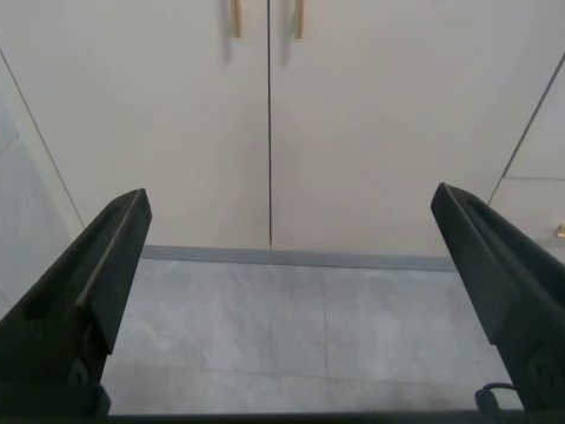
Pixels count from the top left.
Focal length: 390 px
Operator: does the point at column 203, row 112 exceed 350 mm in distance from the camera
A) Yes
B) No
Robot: A)
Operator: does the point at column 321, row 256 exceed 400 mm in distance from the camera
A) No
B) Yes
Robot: B)
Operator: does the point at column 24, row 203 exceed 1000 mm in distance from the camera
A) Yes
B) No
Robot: B)
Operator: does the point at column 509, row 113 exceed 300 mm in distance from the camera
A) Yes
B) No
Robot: A)
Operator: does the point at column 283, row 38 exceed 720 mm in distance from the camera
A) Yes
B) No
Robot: B)
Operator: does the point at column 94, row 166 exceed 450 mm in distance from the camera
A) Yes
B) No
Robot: A)
